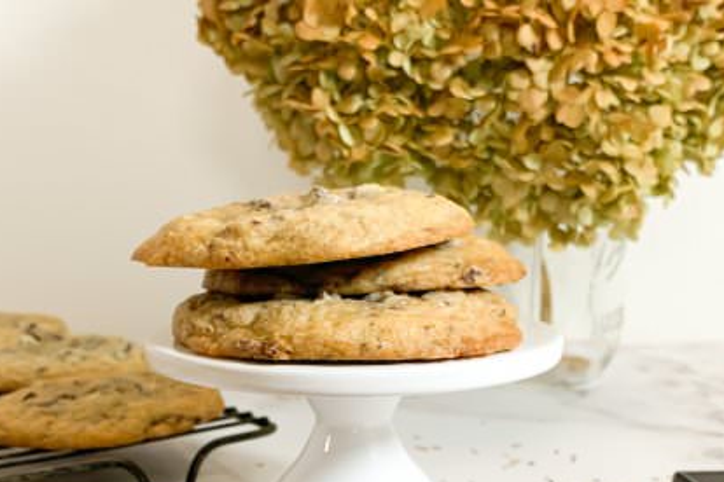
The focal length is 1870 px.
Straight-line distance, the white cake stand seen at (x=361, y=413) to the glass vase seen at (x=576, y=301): 192 mm.
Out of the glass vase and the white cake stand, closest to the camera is the white cake stand.
